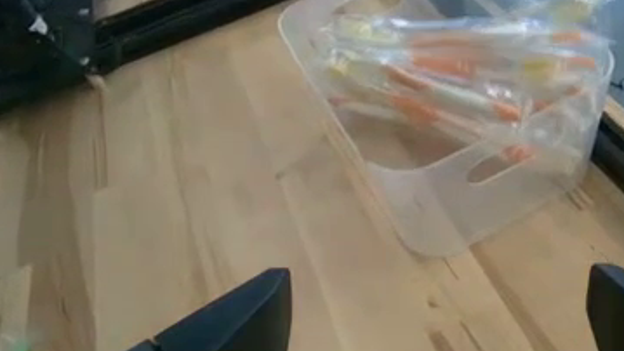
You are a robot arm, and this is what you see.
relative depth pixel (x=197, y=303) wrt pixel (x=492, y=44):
48 millimetres.
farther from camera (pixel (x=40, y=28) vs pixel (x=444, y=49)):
Pixel (x=40, y=28).
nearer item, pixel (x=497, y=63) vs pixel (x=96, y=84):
Pixel (x=497, y=63).
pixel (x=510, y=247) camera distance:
303 millimetres.
